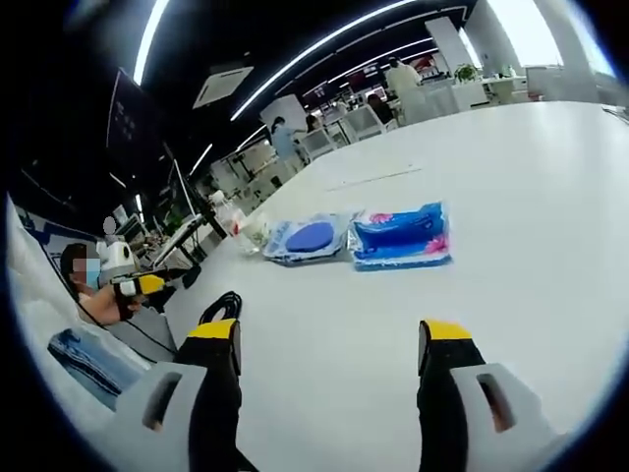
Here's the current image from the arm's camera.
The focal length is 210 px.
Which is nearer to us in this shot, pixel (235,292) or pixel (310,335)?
pixel (310,335)
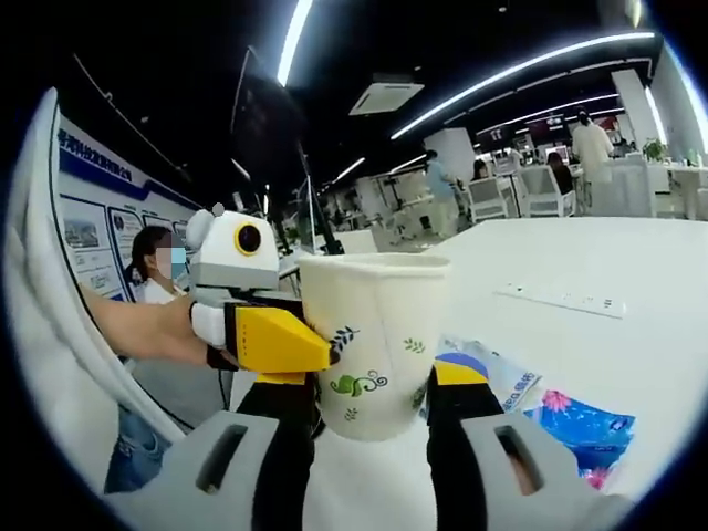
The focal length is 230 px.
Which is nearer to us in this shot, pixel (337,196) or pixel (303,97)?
pixel (303,97)
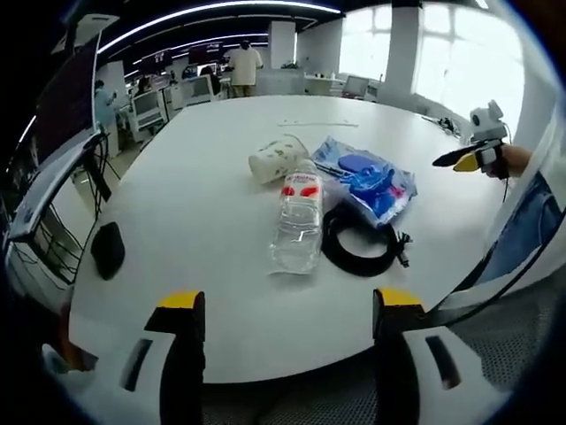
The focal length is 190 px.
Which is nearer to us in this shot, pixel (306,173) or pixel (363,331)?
pixel (363,331)
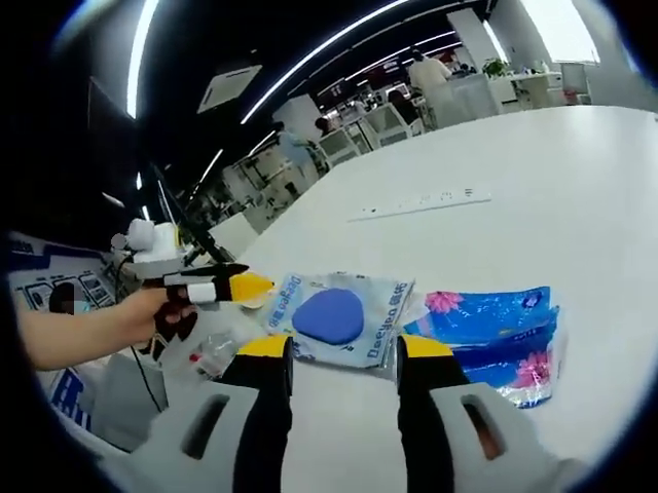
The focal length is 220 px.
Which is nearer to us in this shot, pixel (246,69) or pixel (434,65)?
pixel (434,65)
